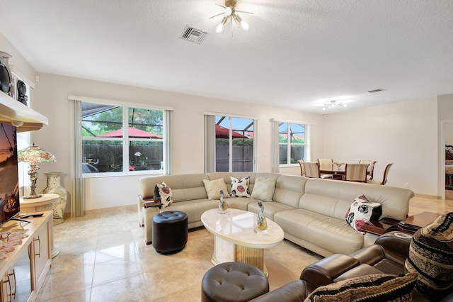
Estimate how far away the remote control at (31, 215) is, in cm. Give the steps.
Opposite edges: (19, 217), (43, 214)
Physical span across the line of sight ≈ 25.5 cm
Span in the image = √((43 − 19)² + (217 − 214)²) = 24 px
Focal length ≈ 200 px
Distance = focal length × physical span / span in the image = 200 × 25.5 / 24 = 212.5 cm
